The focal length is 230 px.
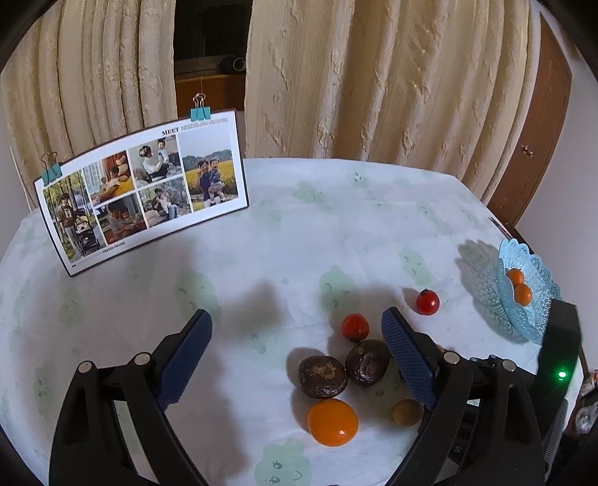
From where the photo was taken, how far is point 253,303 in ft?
0.728

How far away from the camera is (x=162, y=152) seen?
225 millimetres

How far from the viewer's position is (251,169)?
36.8cm

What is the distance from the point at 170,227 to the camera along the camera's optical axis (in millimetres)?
270

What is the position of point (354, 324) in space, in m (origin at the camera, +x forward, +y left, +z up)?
(0.195, -0.052, -0.070)

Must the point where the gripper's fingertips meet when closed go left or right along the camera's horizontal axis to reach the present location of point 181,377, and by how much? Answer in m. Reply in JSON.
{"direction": "left", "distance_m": 0.045}

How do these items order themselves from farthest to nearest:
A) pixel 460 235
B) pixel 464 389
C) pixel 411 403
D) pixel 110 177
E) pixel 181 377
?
1. pixel 460 235
2. pixel 110 177
3. pixel 411 403
4. pixel 181 377
5. pixel 464 389

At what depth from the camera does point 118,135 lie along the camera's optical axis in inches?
14.40

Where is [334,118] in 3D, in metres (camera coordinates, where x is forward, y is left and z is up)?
(0.614, -0.115, 0.387)

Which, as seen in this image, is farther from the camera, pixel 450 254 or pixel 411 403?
pixel 450 254

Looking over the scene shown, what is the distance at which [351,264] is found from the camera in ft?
0.889

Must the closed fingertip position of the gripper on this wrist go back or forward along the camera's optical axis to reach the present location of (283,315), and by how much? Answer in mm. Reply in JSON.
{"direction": "forward", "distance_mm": 86}

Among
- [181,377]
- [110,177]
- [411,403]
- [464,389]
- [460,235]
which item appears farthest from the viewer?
[460,235]

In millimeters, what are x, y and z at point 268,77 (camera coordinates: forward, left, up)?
(458, 70, 419)

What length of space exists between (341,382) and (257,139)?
593 mm

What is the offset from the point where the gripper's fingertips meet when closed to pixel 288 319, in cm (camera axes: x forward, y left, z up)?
(8.3, 0.7, -3.5)

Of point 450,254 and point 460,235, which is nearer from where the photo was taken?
point 450,254

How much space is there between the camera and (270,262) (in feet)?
0.857

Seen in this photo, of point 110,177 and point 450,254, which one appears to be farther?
point 450,254

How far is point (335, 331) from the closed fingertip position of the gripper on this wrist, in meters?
0.099

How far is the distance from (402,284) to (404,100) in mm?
587

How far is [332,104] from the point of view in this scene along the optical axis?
0.473 meters

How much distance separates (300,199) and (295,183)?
1.72 inches

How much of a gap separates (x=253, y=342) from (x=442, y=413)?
176mm

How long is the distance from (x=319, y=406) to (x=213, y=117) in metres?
0.320

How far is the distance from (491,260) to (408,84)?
0.532 m

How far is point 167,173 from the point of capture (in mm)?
240
